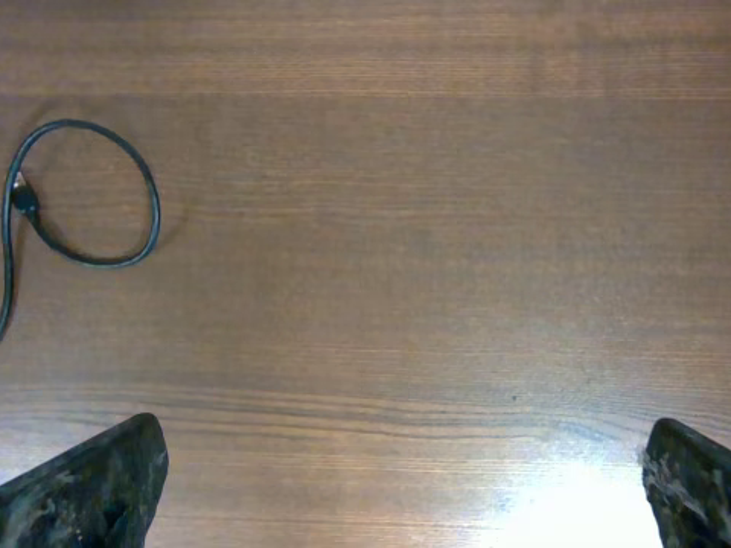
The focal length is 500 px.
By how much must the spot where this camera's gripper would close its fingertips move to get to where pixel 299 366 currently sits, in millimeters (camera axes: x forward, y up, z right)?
(309, -40, -60)

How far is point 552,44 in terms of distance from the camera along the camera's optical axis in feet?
1.273

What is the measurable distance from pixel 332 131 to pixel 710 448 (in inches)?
14.42

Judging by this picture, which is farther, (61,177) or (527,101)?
(61,177)

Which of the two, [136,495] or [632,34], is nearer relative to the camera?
[136,495]

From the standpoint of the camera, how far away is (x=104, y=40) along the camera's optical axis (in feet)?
1.362

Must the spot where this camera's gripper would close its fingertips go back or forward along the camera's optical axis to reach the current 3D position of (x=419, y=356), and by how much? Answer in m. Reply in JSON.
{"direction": "forward", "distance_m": 0.302}

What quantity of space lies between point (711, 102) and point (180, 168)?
1.430 feet

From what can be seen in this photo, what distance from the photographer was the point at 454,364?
395 mm

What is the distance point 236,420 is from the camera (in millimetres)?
408

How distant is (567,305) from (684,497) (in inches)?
12.96

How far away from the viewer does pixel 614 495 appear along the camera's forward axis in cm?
38.6

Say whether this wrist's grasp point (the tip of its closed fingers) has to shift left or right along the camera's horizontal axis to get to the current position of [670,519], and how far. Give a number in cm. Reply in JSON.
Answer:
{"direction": "right", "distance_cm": 4.6}

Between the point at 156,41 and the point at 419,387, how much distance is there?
13.88 inches

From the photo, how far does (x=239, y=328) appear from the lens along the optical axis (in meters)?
0.407

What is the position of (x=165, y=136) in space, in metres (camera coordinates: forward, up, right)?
(0.412, 0.112, -0.161)

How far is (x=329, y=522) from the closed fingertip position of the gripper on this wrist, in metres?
0.353

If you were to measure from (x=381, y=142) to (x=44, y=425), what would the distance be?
0.357 m

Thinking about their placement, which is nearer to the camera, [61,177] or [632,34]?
[632,34]

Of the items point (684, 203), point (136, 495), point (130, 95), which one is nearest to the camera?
point (136, 495)

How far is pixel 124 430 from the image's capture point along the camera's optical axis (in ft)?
0.287

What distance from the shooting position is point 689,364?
1.250 ft

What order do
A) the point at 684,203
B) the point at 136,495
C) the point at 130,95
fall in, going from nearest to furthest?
the point at 136,495 → the point at 684,203 → the point at 130,95

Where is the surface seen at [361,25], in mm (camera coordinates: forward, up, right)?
(400, 202, -2)

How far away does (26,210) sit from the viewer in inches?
16.39

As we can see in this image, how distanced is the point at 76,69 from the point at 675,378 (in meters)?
0.548

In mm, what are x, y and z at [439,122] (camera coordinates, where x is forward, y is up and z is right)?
(395, 122, 60)
